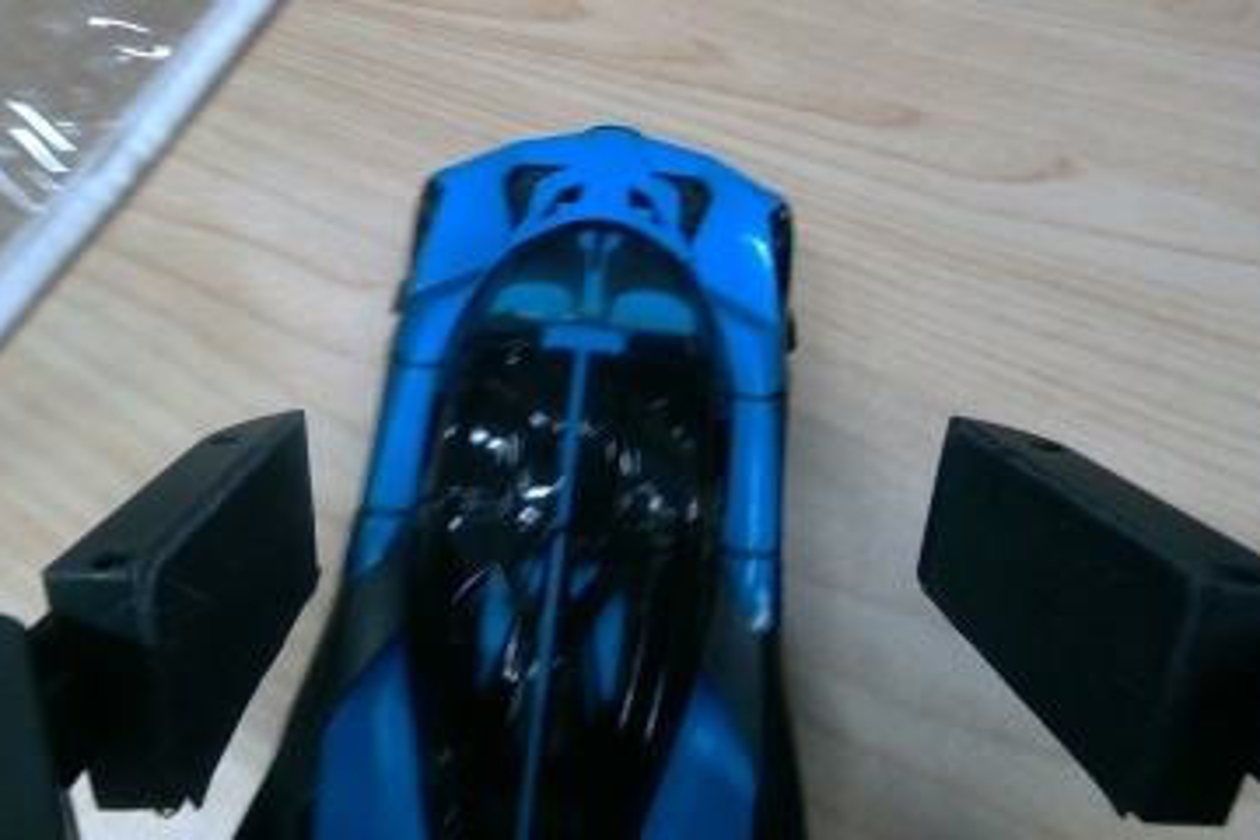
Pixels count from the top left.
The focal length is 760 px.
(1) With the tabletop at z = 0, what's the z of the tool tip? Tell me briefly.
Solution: The tips are 1.0 inches up.
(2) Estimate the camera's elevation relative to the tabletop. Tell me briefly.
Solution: The camera is at 5.1 inches.
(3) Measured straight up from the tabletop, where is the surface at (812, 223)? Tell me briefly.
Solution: Its height is 0.0 inches.
